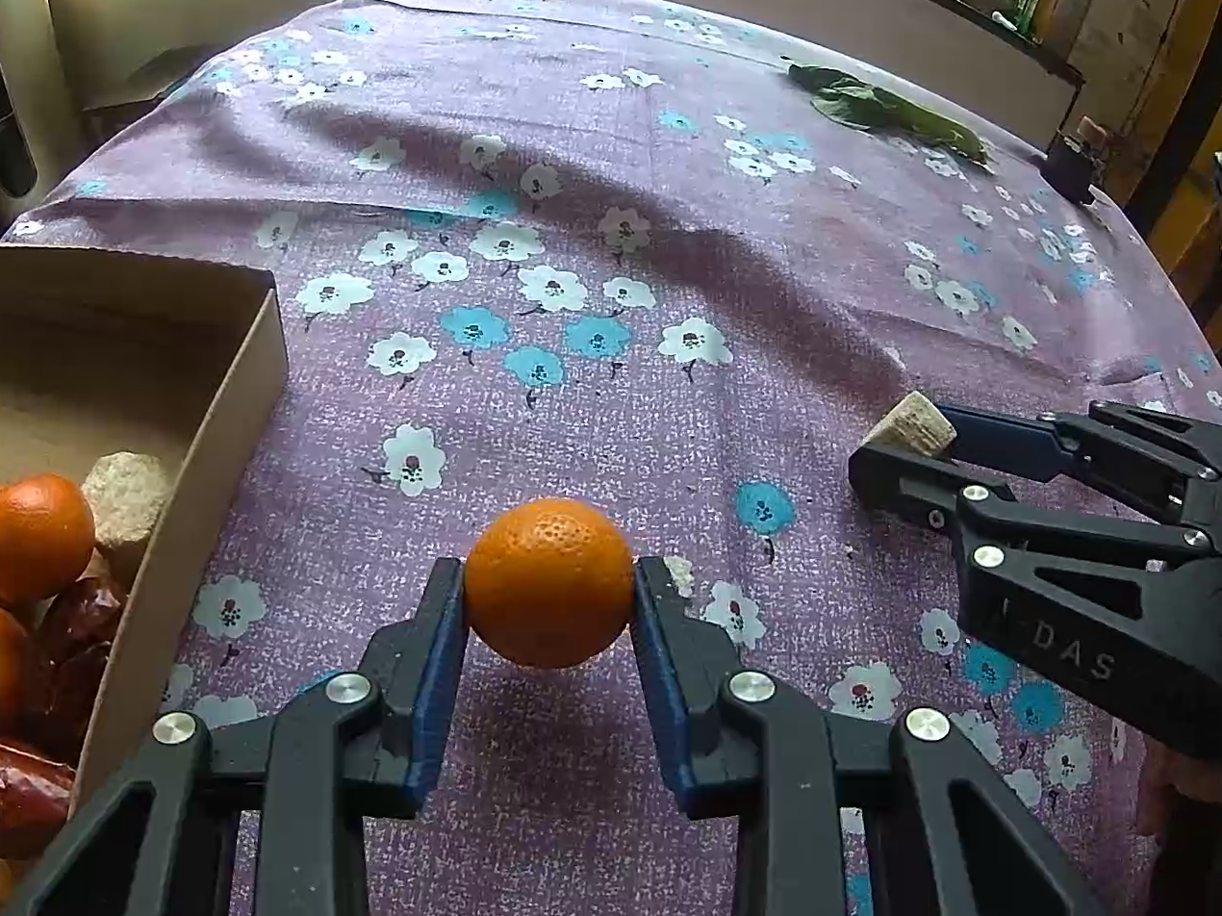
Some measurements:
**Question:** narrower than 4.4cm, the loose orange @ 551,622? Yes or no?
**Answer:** yes

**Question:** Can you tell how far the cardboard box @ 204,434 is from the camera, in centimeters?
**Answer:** 12.0cm

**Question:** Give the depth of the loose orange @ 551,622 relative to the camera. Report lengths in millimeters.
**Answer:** 106mm

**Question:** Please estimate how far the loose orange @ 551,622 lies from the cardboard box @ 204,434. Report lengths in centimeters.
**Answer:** 8.9cm

